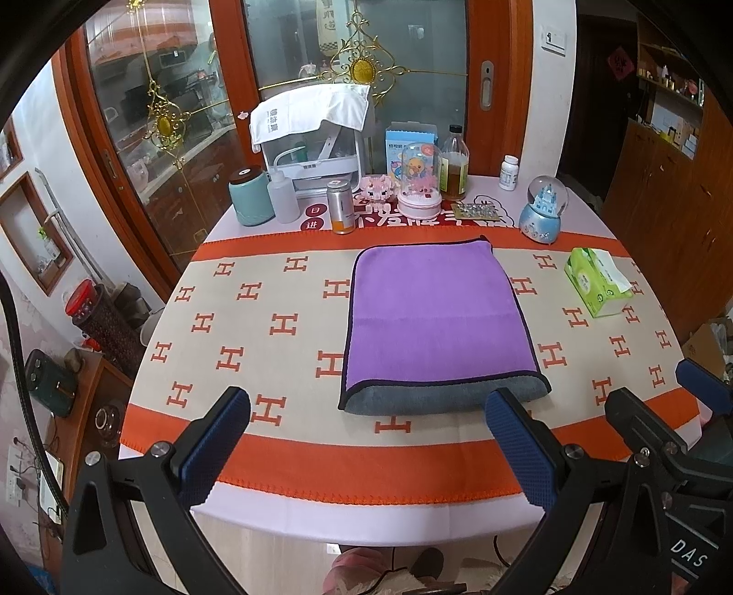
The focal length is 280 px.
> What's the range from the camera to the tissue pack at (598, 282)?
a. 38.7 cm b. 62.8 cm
a. 38.7 cm
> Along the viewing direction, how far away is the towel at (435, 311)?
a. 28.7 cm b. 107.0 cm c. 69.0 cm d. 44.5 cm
d. 44.5 cm
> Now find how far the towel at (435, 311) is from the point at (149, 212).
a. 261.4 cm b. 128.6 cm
b. 128.6 cm
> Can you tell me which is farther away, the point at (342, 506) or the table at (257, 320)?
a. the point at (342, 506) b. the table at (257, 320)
b. the table at (257, 320)
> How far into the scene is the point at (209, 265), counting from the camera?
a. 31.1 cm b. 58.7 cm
b. 58.7 cm
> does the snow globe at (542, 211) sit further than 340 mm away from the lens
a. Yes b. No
a. Yes
